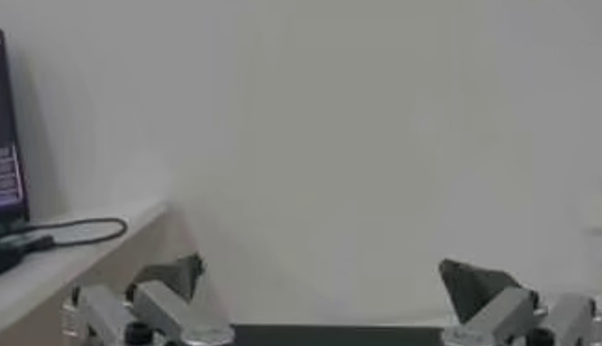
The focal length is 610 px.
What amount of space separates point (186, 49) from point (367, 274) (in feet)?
1.202

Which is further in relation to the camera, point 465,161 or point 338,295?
point 338,295

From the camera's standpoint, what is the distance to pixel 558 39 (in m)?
0.671

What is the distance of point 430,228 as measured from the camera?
74.5 cm

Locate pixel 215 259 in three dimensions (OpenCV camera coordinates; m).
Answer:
(-0.113, 0.113, 0.816)

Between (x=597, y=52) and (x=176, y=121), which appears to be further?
(x=176, y=121)

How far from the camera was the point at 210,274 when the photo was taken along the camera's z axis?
822 mm

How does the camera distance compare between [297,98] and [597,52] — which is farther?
[297,98]

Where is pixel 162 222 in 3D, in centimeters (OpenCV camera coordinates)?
(-18.6, 6.6, 82.3)

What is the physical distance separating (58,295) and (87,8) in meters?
0.399

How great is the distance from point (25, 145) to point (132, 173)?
0.169 meters

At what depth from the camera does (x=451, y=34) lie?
27.44 inches

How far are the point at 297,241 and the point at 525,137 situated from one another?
30.4 centimetres

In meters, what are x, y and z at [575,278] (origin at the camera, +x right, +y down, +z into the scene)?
(0.317, 0.121, 0.717)

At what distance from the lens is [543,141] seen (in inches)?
27.42

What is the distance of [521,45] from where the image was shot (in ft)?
2.237

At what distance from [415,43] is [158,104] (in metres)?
0.340

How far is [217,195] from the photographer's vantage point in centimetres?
79.9

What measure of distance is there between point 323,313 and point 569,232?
314 millimetres

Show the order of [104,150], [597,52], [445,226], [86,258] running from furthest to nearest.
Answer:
1. [104,150]
2. [445,226]
3. [597,52]
4. [86,258]

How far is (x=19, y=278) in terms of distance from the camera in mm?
567

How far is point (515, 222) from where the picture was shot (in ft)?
2.365

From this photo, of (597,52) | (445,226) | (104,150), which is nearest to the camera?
(597,52)
